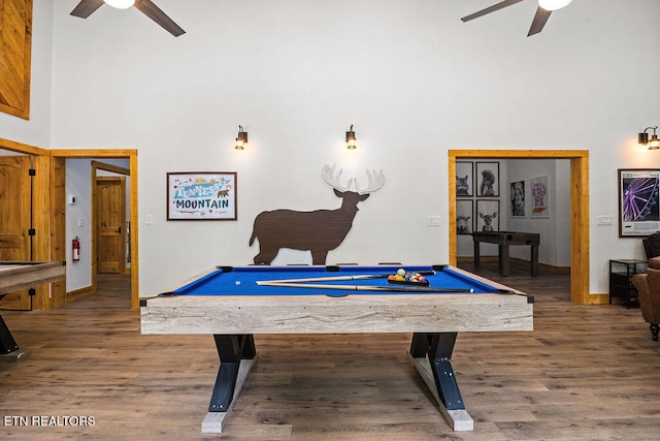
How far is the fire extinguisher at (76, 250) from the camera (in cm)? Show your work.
Endpoints: (76, 236), (76, 262)
Physical span ≈ 38.8 cm
Span in pixels = 262 − 236 = 26 px
Focal length ≈ 370 px
Distance from the camera = focal length × physical span / span in pixels = 370 × 38.8 / 26 = 552.2 cm
